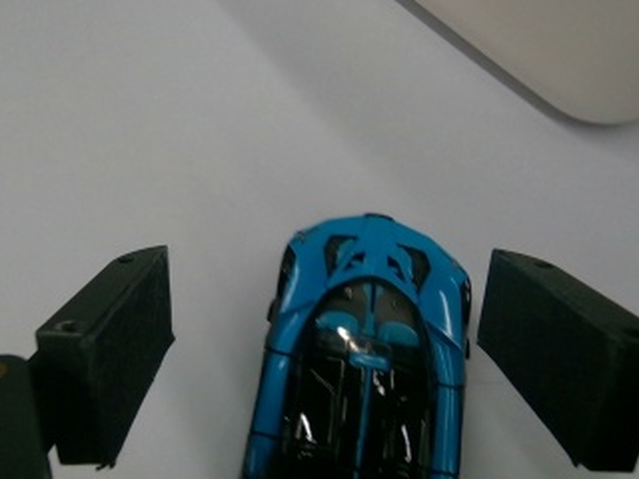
[request] Camera-to-point (614, 362) range? (in millimetres) Number only.
[reply] 70
[request] Using depth, how far is point (220, 232) from point (152, 218)? (in millimetres) Number only.
[reply] 30
[request] Compare the depth of the blue toy car at (364, 350) and point (580, 190); which is closer to the camera?
[reply] blue toy car at (364, 350)
[request] Point (220, 232) is it farther from camera than point (454, 76)?
[reply] no
